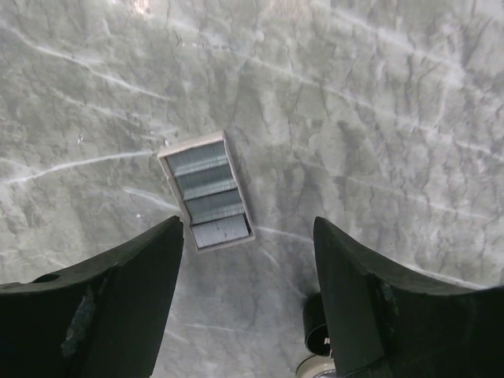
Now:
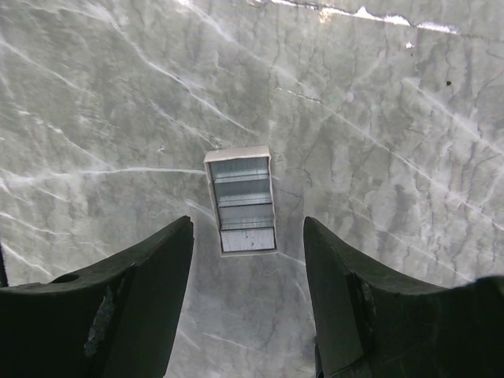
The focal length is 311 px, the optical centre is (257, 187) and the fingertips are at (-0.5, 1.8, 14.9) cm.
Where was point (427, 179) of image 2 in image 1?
[369, 108]
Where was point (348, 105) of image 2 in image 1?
[261, 46]
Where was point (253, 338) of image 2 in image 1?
[238, 319]
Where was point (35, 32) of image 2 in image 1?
out of view
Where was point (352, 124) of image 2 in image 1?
[271, 65]
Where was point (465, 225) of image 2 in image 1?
[424, 151]
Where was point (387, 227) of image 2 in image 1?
[343, 171]
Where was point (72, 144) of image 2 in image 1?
out of view
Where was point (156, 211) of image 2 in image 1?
[97, 207]
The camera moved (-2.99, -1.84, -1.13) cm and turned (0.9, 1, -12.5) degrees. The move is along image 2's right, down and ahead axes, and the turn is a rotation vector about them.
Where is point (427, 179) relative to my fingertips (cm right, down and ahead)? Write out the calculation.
In image 1: (369, 108)
Lens distortion: small
Corrected for the turn = (369, 108) rotated by (-0.9, -1, 12.5) degrees = (376, 139)
Shift in x = 376 - 427 = -51 px
Pixels from centre = 376 - 257 = 119 px
Depth = (focal length * move right - pixels from centre * move ahead) / shift = (311 * (-2.99) - 119 * (-1.13)) / (-51) = (-929.89 - (-134.47)) / (-51) = -795.42 / (-51) = 15.6 cm
Right of the camera = (x - centre x) * depth / focal length = (427 - 257) * 15.6 / 311 = 8.5 cm
Down from the camera = (y - centre y) * depth / focal length = (179 - 187) * 15.6 / 311 = -0.4 cm
Offset = (right, down, depth) - fingertips = (8.5, -0.4, 15.6) - (-0.5, 1.8, 14.9) = (9.0, -2.2, 0.7) cm
If I closed now, would that point be between the fingertips? no
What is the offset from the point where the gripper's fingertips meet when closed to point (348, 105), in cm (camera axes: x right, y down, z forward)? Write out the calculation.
In image 1: (261, 46)
Lens distortion: small
Corrected for the turn = (261, 46) rotated by (-0.9, -1, 12.5) degrees = (285, 56)
Shift in x = 285 - 348 = -63 px
Pixels from centre = 285 - 257 = 28 px
Depth = (focal length * move right - pixels from centre * move ahead) / shift = (311 * (-2.99) - 28 * (-1.13)) / (-63) = (-929.89 - (-31.64)) / (-63) = -898.25 / (-63) = 14.3 cm
Right of the camera = (x - centre x) * depth / focal length = (348 - 257) * 14.3 / 311 = 4.2 cm
Down from the camera = (y - centre y) * depth / focal length = (105 - 187) * 14.3 / 311 = -3.8 cm
Offset = (right, down, depth) - fingertips = (4.2, -3.8, 14.3) - (-0.5, 1.8, 14.9) = (4.7, -5.6, -0.6) cm
If I closed now, would that point be between the fingertips? no
